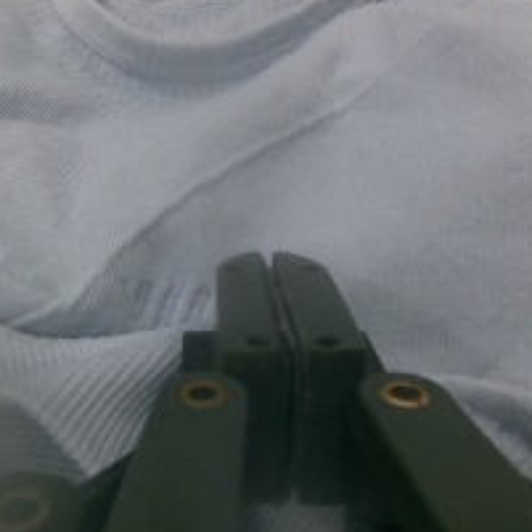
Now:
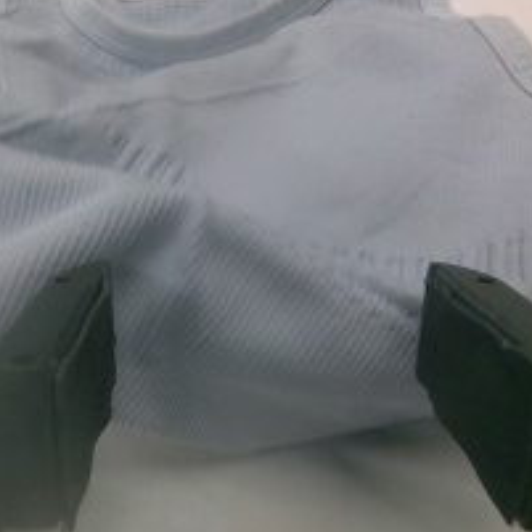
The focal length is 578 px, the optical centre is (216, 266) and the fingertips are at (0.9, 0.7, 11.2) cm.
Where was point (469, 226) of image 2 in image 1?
out of view
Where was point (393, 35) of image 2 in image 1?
[472, 28]
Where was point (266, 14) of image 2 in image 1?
[307, 15]
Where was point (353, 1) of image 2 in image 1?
out of view
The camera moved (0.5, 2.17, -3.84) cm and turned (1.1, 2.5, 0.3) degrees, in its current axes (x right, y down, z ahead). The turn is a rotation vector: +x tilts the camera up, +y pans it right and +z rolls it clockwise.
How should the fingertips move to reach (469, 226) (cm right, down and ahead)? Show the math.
In image 1: out of view, so can't triangulate
Depth ≈ 11.9 cm
Right of the camera = (x − centre x) × depth / focal length = (469 − 216) × 11.9 / 578 = 5.2 cm
Down from the camera = (y − centre y) × depth / focal length = (226 − 266) × 11.9 / 578 = -0.8 cm
From the fingertips = (right, down, depth) − fingertips = (5.2, -0.8, 11.9) − (0.9, 0.7, 11.2) = (4.3, -1.5, 0.7) cm
Between the fingers? maybe
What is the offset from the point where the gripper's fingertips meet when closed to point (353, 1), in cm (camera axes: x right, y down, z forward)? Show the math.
In image 1: out of view, so can't triangulate
Depth ≈ 24.3 cm
Right of the camera = (x − centre x) × depth / focal length = (353 − 216) × 24.3 / 578 = 5.8 cm
Down from the camera = (y − centre y) × depth / focal length = (1 − 266) × 24.3 / 578 = -11.1 cm
From the fingertips = (right, down, depth) − fingertips = (5.8, -11.1, 24.3) − (0.9, 0.7, 11.2) = (4.9, -11.8, 13.1) cm
Between the fingers? no
